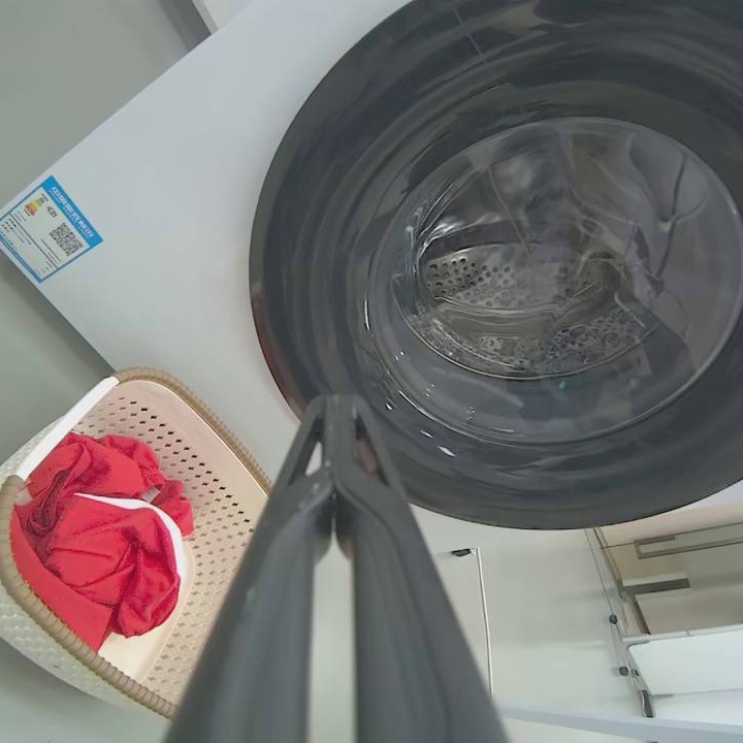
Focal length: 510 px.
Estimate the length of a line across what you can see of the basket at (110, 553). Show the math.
Physical size ≈ 25.2 cm
Edges: (31, 659), (214, 416)
Size in pixels = √((214 - 31)² + (659 - 416)²) = 304 px
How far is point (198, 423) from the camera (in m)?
0.513
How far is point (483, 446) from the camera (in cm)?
54.9
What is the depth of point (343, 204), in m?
0.410
